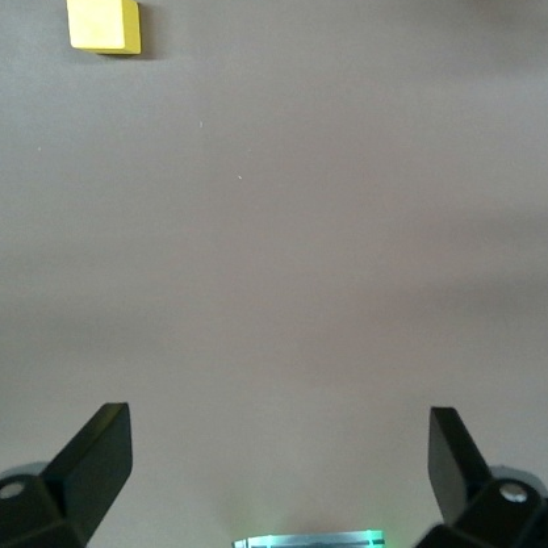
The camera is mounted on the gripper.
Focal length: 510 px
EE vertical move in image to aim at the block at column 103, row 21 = Up
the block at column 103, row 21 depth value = 457 millimeters
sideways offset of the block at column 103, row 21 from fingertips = 181 millimeters to the left
